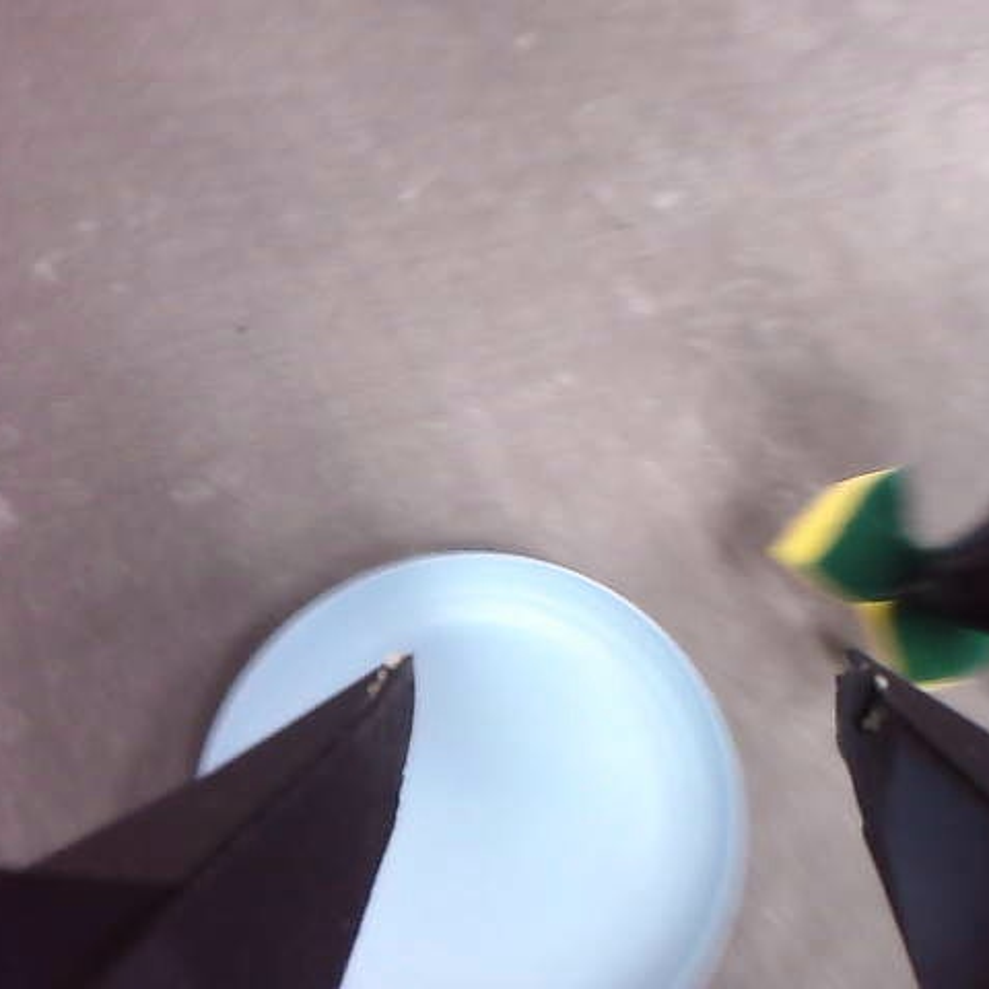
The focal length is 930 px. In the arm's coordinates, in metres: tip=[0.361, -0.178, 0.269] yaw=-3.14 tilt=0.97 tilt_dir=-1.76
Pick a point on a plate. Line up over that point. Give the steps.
Plate: at (530, 783)
Going straight down, the gripper lands at: (446, 954)
Offset right in the picture ≈ 0.026 m
Offset up in the picture ≈ 0.061 m
Picture right, in the arm's axes = (cos(yaw), sin(yaw)) = (cos(-3.14), sin(-3.14)) = (-1.000, -0.002)
Picture up, in the arm's axes = (-sin(yaw), cos(yaw)) = (0.002, -1.000)
Move = offset right * picture right + offset up * picture up = 0.026 * (-1.000, -0.002) + 0.061 * (0.002, -1.000) = (-0.026, -0.061) m
Goal = tip + move = (0.361, -0.178) + (-0.026, -0.061) = (0.335, -0.239) m
Distance to move = sqrt((-0.026)^2 + (-0.061)^2) = 0.066 m
Already lined up (within 0.02 m)? 0.066 >= 0.02, so no
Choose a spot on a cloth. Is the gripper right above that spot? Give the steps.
Cloth: at (876, 580)
Going straight down, the gripper lands at: (446, 954)
Offset right in the picture ≈ 0.174 m
Offset up in the picture ≈ 0.154 m
Picture right, in the arm's axes = (cos(yaw), sin(yaw)) = (cos(-3.14), sin(-3.14)) = (-1.000, -0.002)
Picture up, in the arm's axes = (-sin(yaw), cos(yaw)) = (0.002, -1.000)
Move = offset right * picture right + offset up * picture up = 0.174 * (-1.000, -0.002) + 0.154 * (0.002, -1.000) = (-0.174, -0.154) m
Goal = tip + move = (0.361, -0.178) + (-0.174, -0.154) = (0.187, -0.332) m
Distance to move = sqrt((-0.174)^2 + (-0.154)^2) = 0.232 m
Lined up (within 0.02 m)? 0.232 >= 0.02, so no
